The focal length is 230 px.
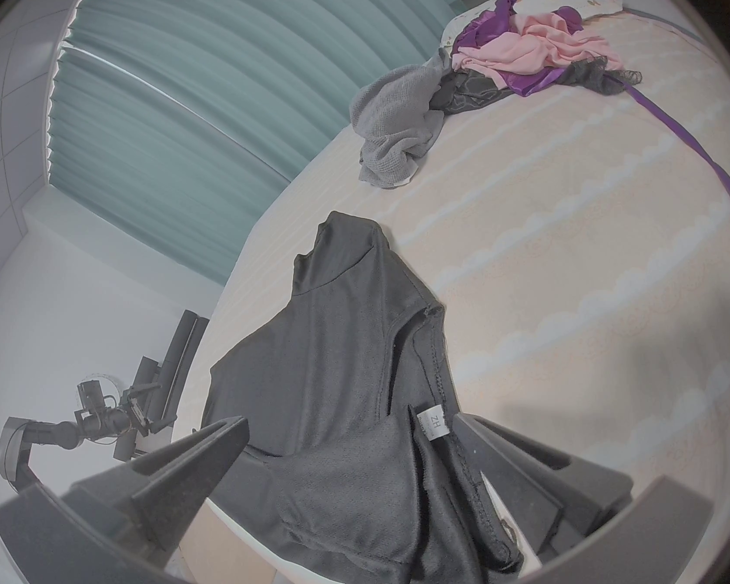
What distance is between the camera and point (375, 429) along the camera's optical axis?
0.143 metres

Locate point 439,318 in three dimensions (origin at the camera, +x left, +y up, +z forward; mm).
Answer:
(-57, -20, 169)

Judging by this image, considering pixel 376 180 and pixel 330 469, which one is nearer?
pixel 330 469

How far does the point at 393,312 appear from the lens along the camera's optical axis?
0.185m

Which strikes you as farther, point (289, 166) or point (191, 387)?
point (289, 166)

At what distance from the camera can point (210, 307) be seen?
2.223 meters

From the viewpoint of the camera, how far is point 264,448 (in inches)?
8.76

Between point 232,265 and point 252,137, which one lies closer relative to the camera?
point 252,137

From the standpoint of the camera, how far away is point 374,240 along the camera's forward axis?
0.263m

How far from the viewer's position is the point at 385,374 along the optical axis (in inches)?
6.65

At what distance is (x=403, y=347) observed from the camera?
172 mm

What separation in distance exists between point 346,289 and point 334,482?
0.646 feet

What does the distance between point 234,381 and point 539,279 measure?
0.482 m

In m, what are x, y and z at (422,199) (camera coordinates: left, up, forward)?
(-0.070, 0.111, 0.261)

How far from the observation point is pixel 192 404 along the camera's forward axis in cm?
55.8

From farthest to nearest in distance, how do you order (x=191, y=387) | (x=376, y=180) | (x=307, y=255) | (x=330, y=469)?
(x=191, y=387) > (x=307, y=255) > (x=376, y=180) > (x=330, y=469)

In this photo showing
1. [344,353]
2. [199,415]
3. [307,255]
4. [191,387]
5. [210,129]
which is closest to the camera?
[344,353]

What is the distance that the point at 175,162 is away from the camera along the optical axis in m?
1.257

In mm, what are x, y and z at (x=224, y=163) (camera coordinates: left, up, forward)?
(1017, 977, 1368)

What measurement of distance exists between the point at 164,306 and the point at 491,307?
2.748m

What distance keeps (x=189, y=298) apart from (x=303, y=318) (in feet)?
8.256

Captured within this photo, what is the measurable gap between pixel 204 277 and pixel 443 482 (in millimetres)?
2956

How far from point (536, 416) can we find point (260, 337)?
0.402m
